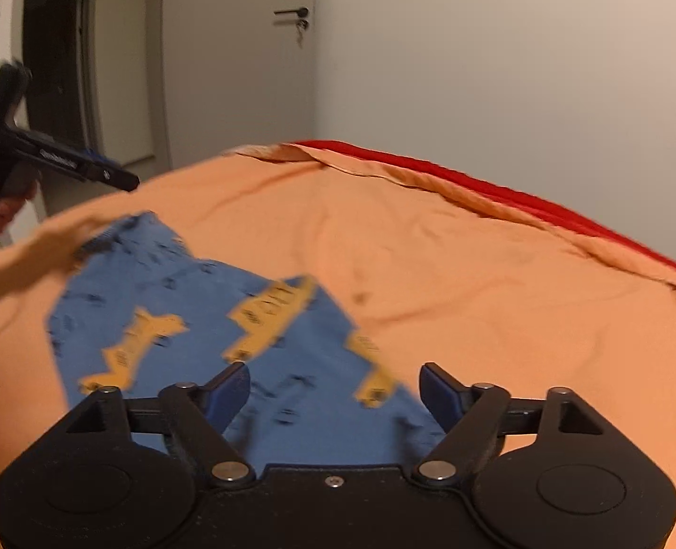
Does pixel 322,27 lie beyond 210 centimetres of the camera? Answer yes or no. No.
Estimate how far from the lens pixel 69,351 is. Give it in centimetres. 20.9 centimetres.
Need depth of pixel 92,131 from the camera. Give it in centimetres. 197.8 centimetres.
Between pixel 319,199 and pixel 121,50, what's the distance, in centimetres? 244.7 centimetres.
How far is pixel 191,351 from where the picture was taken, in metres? 0.230 metres.
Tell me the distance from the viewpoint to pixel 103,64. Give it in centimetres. 170.8 centimetres.
